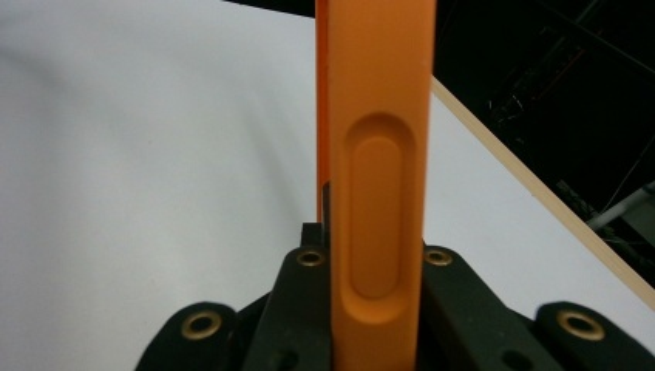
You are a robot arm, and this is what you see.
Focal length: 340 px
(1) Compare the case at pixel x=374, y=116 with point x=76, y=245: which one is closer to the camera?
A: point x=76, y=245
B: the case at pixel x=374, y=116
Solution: B
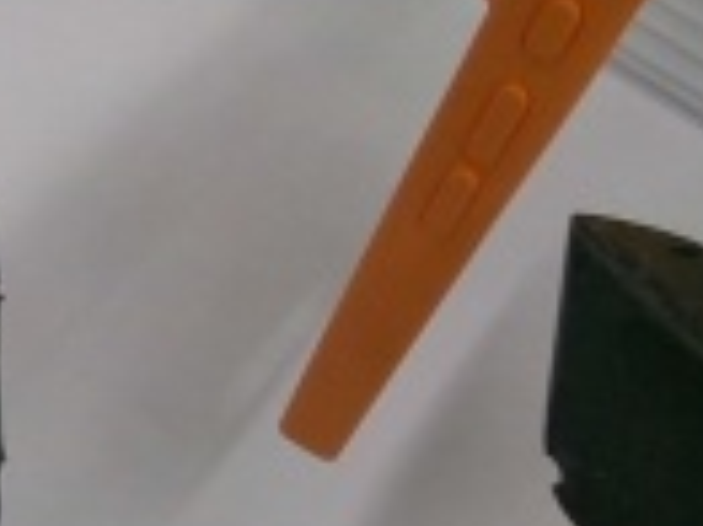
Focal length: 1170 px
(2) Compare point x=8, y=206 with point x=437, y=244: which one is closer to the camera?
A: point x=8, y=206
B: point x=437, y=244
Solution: B
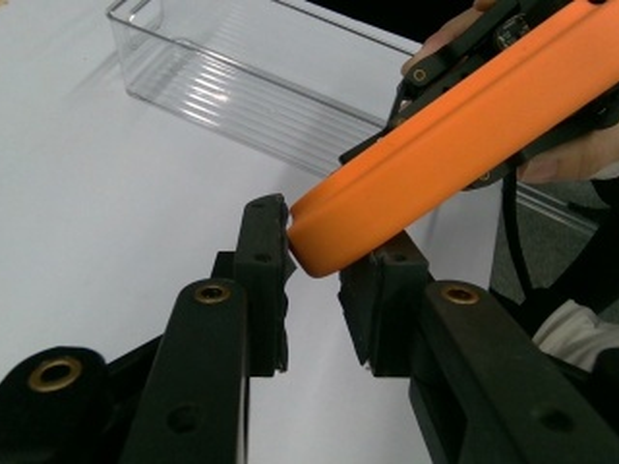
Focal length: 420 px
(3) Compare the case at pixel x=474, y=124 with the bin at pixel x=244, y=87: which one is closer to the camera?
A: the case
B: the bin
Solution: A
